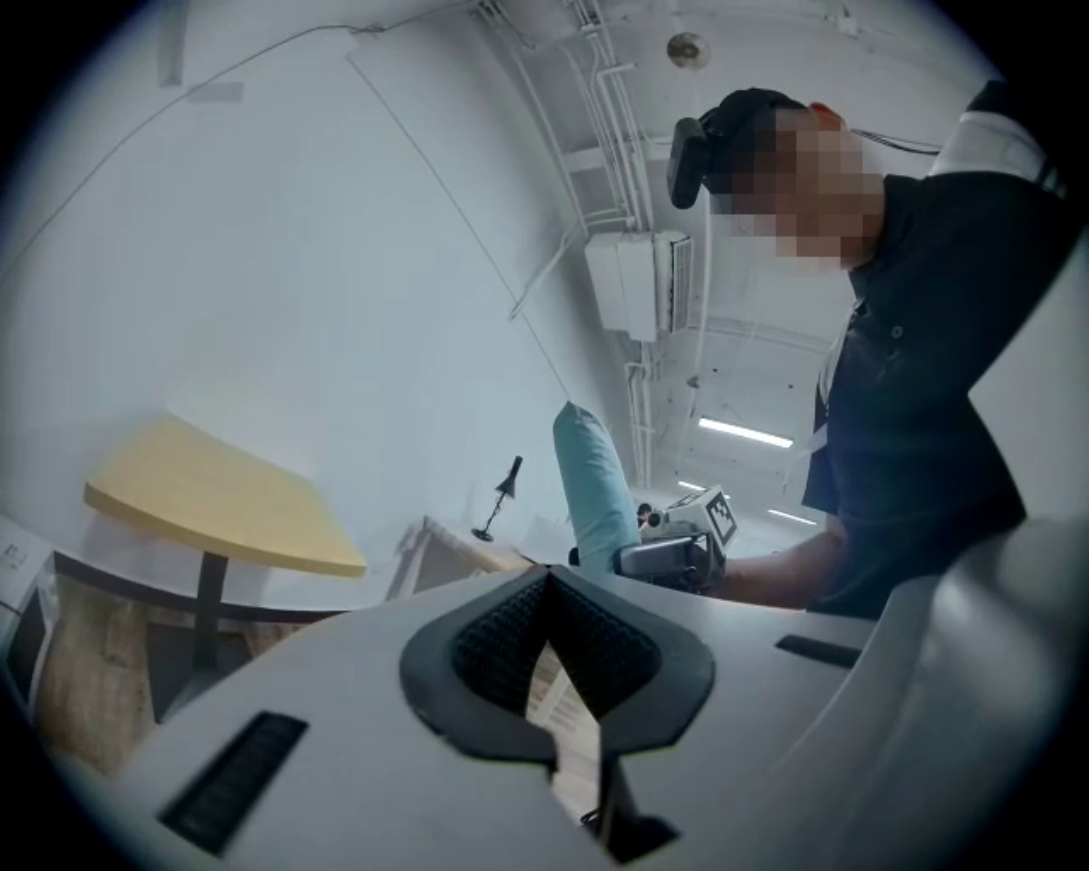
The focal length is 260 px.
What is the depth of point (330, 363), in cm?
79.3
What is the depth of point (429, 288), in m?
1.055
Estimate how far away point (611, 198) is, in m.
1.672
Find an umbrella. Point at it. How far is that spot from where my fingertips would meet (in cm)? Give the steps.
Where the fingertips would meet: at (565, 552), depth ~ 11.0 cm
Umbrella: at (594, 475), depth ~ 24.6 cm
Forward = object depth - fingertip depth = 24.6 - 11.0 = 13.6 cm
Right of the fingertips ~ 3.8 cm
Down from the fingertips ~ -1.3 cm
Total distance = sqrt(forward**2 + right**2 + down**2) = sqrt(13.6**2 + 3.8**2 + (-1.3)**2) = 14.2 cm
